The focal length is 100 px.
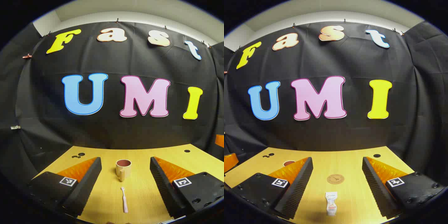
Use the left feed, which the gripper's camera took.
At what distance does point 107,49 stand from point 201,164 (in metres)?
1.103

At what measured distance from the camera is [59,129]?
2.255 feet

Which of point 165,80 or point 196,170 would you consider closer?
point 196,170

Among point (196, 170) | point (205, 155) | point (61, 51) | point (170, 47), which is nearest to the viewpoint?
point (196, 170)

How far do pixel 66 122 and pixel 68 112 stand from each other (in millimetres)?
85

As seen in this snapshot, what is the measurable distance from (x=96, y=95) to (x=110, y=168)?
1.706 feet

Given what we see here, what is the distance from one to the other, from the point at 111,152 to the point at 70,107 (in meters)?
0.474

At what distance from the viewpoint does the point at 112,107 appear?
651mm

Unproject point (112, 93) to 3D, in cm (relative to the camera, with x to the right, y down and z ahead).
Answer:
(-0.3, -13.8, 63.4)

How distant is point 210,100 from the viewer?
0.575 meters

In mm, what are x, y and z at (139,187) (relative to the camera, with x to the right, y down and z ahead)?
(107, 387, 310)

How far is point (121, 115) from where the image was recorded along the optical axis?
0.655 meters

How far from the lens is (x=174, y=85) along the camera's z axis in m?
0.594

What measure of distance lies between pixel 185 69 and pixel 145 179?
2.961ft

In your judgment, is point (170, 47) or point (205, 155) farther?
point (170, 47)

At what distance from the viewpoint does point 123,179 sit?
0.346 meters

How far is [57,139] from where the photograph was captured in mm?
697

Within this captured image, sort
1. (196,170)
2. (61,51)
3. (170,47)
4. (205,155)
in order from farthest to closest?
1. (61,51)
2. (170,47)
3. (205,155)
4. (196,170)

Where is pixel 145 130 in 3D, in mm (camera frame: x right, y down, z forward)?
(239, 155, 676)

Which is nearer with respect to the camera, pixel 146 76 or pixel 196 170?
pixel 196 170

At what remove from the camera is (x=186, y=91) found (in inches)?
23.26

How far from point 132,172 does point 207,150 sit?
947 mm

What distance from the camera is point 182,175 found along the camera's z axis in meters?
0.068
